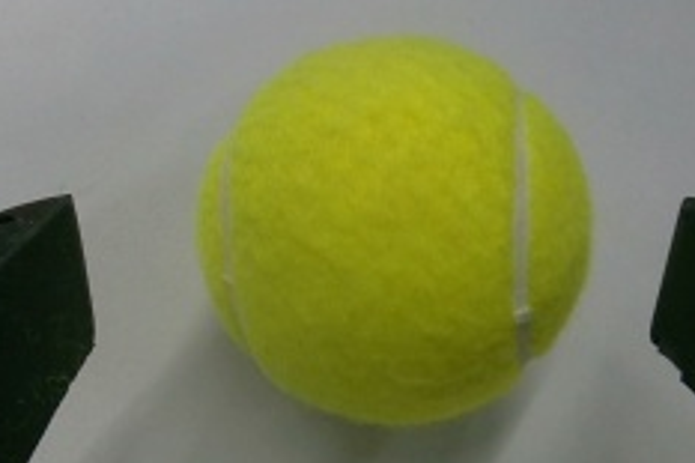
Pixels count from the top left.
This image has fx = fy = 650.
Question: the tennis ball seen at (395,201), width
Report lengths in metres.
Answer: About 0.057 metres

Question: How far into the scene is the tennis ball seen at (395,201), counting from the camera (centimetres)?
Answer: About 8.3 centimetres

